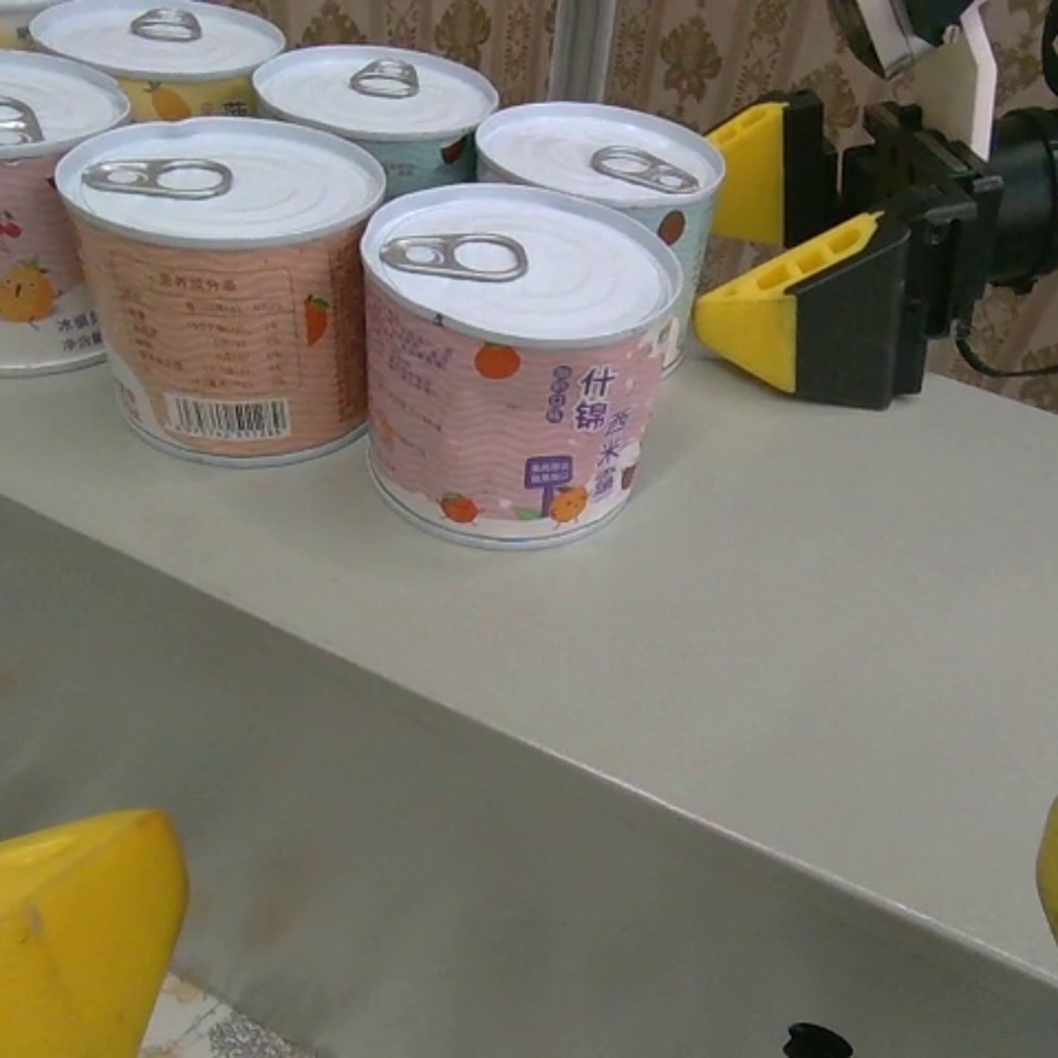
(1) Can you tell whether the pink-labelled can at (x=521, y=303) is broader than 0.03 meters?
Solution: yes
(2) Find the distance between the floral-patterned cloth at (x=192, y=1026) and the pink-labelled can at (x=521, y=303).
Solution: 0.429 meters
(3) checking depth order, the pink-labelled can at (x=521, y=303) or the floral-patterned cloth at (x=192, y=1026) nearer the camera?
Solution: the pink-labelled can
